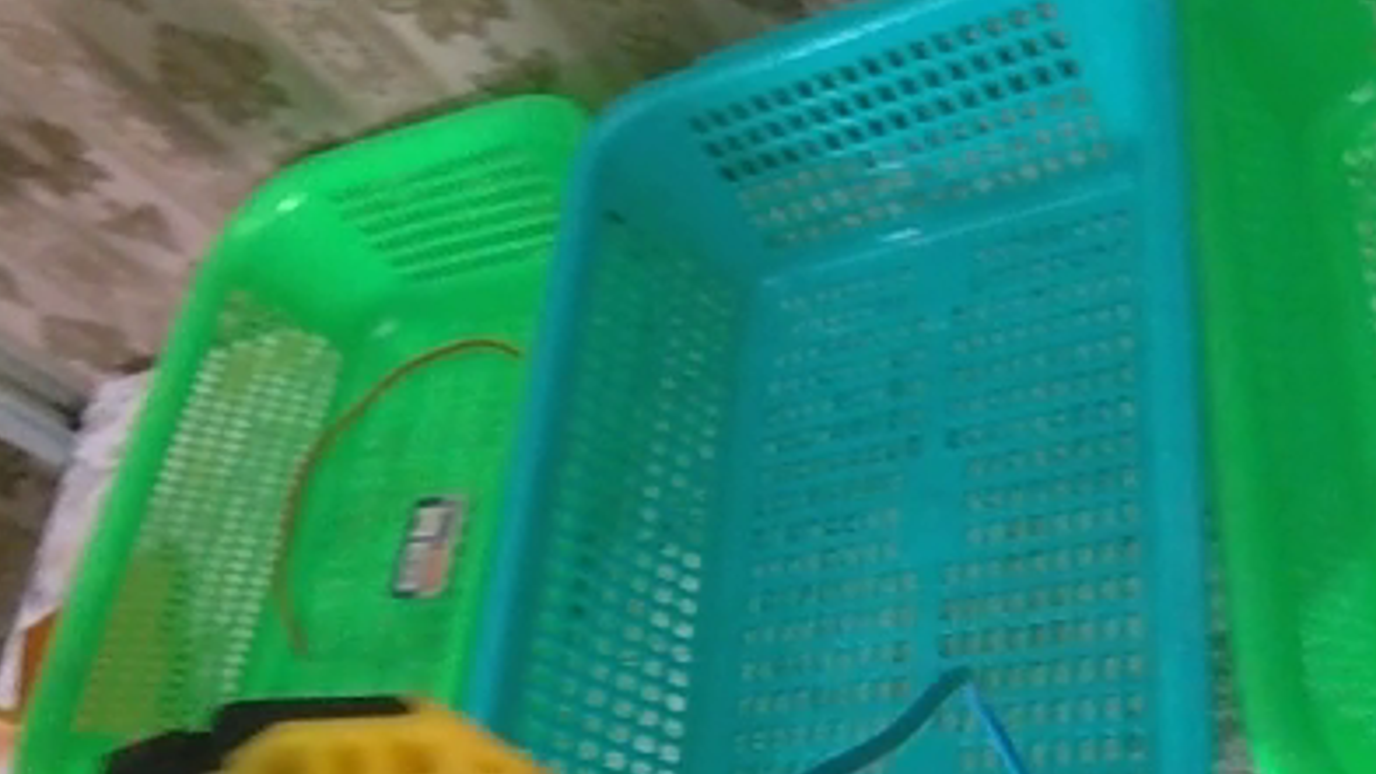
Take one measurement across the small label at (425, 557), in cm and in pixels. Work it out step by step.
True span ≈ 5.3 cm
Edges: (416, 597), (440, 498)
Span in pixels = √((440 - 416)² + (597 - 498)²) = 102 px
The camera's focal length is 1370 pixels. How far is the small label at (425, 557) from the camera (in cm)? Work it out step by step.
Depth = focal length · true span / span in pixels = 1370 · 5.3 / 102 = 71.2 cm
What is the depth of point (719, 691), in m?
0.564
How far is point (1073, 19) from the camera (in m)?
0.524
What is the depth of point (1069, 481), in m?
0.531
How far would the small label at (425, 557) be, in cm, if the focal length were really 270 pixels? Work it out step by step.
Depth = focal length · true span / span in pixels = 270 · 5.3 / 102 = 14.0 cm
